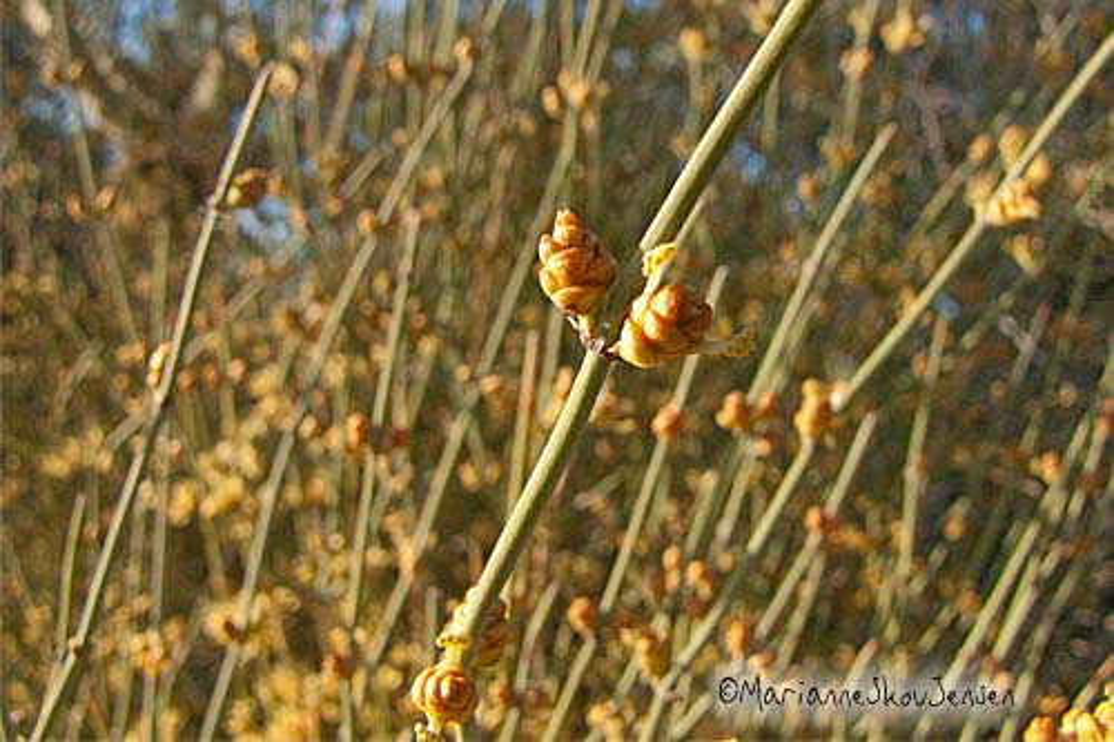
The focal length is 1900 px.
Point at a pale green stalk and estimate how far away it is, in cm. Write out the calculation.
Position in the image: (816, 266)
Opposite edges: (749, 399), (887, 125)
Apparent span = √((887 - 749)² + (399 - 125)²) = 307 px
True span ≈ 3.3 cm
Distance from the camera = focal length × true span / apparent span = 1900 × 3.3 / 307 = 20.4 cm
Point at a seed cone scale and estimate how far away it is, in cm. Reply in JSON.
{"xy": [573, 266], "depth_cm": 12.6}
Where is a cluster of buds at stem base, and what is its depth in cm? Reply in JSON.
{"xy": [669, 319], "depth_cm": 12.3}
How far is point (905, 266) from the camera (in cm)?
28.3
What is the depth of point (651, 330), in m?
0.123
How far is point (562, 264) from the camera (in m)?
0.125
